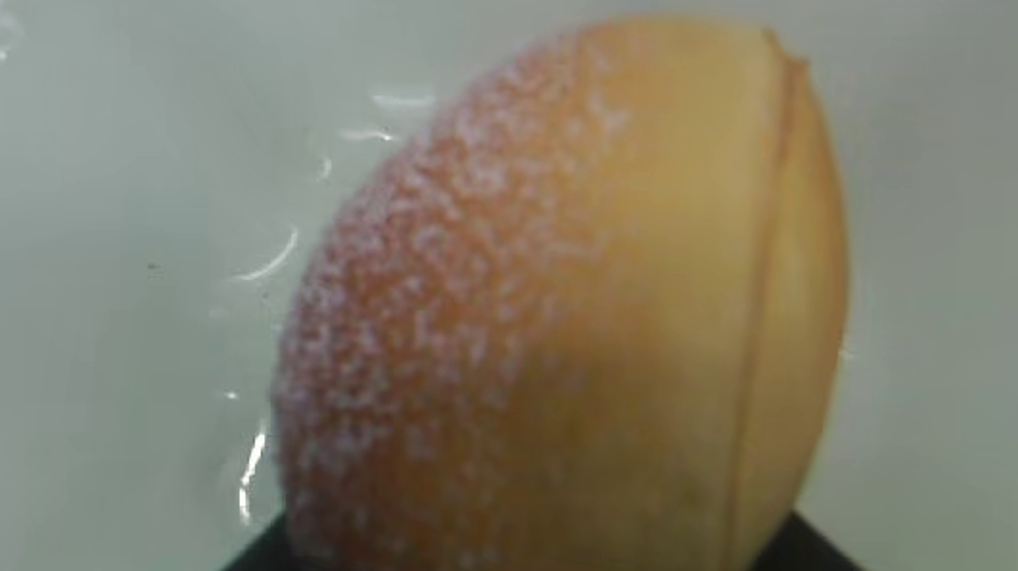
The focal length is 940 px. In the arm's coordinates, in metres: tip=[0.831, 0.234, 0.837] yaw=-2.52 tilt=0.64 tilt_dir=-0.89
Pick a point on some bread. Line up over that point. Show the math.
Bread: at (576, 376)
Spot straight below the gripper: (534, 497)
Offset right in the image ≈ 0.005 m
Offset up in the image ≈ 0.010 m
Image right, in the arm's axes = (cos(yaw), sin(yaw)) = (cos(-2.52), sin(-2.52)) = (-0.813, -0.582)
Image up, in the arm's axes = (-sin(yaw), cos(yaw)) = (0.582, -0.813)
Move = offset right × image right + offset up × image up = 0.005 × (-0.813, -0.582) + 0.010 × (0.582, -0.813) = (0.002, -0.011) m
Target = tip + move = (0.831, 0.234) + (0.002, -0.011) = (0.833, 0.223) m
Distance to move = √(0.002² + (-0.011)²) = 0.011 m
Already lined up (within 0.02 m)? 0.011 < 0.02, so yes
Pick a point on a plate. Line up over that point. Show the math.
Plate: at (75, 259)
Spot straight below the gripper: (534, 497)
Offset right in the image ≈ -0.084 m
Offset up in the image ≈ 0.041 m
Image right, in the arm's axes = (cos(yaw), sin(yaw)) = (cos(-2.52), sin(-2.52)) = (-0.813, -0.582)
Image up, in the arm's axes = (-sin(yaw), cos(yaw)) = (0.582, -0.813)
Move = offset right × image right + offset up × image up = -0.084 × (-0.813, -0.582) + 0.041 × (0.582, -0.813) = (0.092, 0.016) m
Target = tip + move = (0.831, 0.234) + (0.092, 0.016) = (0.923, 0.250) m
Distance to move = √(0.092² + 0.016²) = 0.093 m
Already lined up (within 0.02 m)? 0.093 ≥ 0.02, so no
